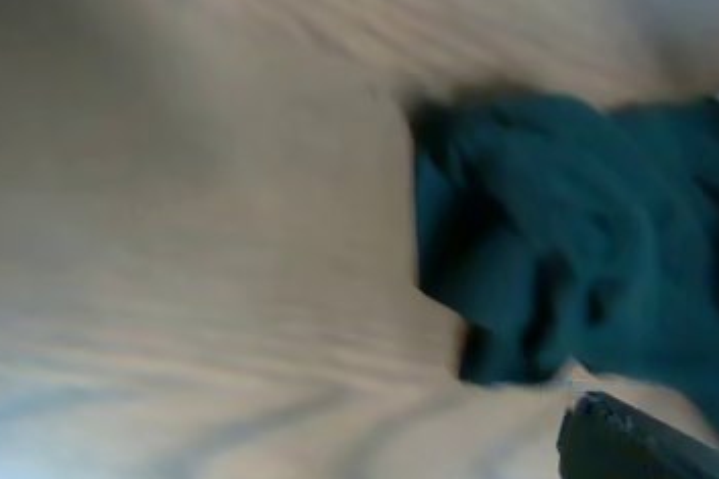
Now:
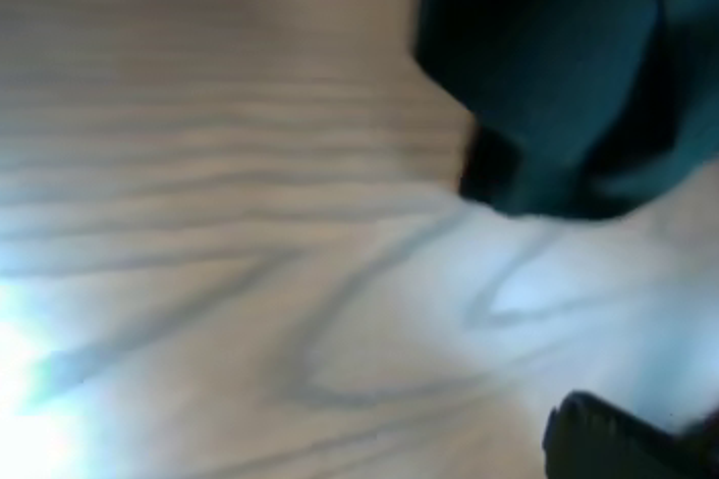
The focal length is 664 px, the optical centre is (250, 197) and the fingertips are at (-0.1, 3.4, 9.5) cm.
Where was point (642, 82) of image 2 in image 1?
[541, 296]
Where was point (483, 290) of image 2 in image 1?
[489, 459]
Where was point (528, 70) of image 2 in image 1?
[475, 287]
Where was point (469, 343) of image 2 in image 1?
out of view
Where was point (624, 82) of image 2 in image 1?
[529, 295]
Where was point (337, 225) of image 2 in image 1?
[378, 380]
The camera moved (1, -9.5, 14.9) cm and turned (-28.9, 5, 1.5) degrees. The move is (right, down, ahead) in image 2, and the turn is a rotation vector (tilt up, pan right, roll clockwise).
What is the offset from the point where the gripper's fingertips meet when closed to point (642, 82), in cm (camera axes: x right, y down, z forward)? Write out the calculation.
Same point in image 1: (541, 296)
Lens distortion: small
With the camera's turn undone = (541, 296) rotated by (28.9, -5, -1.5) degrees = (486, -55)
Disparity in x = 486 − 642 = -156 px
Pixels from centre = 486 − 250 = 236 px
Depth = (focal length × move right − pixels from centre × move ahead) ÷ disparity = (664 × 1 − 236 × 14.9) ÷ (-156) = (664 − 3516.4) ÷ (-156) = -2852.4 ÷ (-156) = 18.3 cm
Right of the camera = (x − centre x) × depth ÷ focal length = (642 − 250) × 18.3 ÷ 664 = 10.8 cm
Down from the camera = (y − centre y) × depth ÷ focal length = (82 − 197) × 18.3 ÷ 664 = -3.2 cm
Offset = (right, down, depth) − fingertips = (10.8, -3.2, 18.3) − (-0.1, 3.4, 9.5) = (10.9, -6.6, 8.8) cm
Would the fingertips close on that exact spot? no
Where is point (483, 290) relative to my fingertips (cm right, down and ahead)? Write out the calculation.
Same point in image 1: (489, 459)
Lens distortion: small
With the camera's turn undone = (489, 459) rotated by (28.9, -5, -1.5) degrees = (414, 104)
Disparity in y = 104 − 290 = -186 px
Pixels from centre = 104 − 197 = -93 px
Depth = (focal length × move down − pixels from centre × move ahead) ÷ disparity = (664 × (-9.5) − (-93) × 14.9) ÷ (-186) = (-6308 − (-1385.7)) ÷ (-186) = -4922.3 ÷ (-186) = 26.5 cm
Right of the camera = (x − centre x) × depth ÷ focal length = (483 − 250) × 26.5 ÷ 664 = 9.3 cm
Down from the camera = (y − centre y) × depth ÷ focal length = (290 − 197) × 26.5 ÷ 664 = 3.7 cm
Offset = (right, down, depth) − fingertips = (9.3, 3.7, 26.5) − (-0.1, 3.4, 9.5) = (9.4, 0.3, 17.0) cm
Would the fingertips close on that exact spot? no
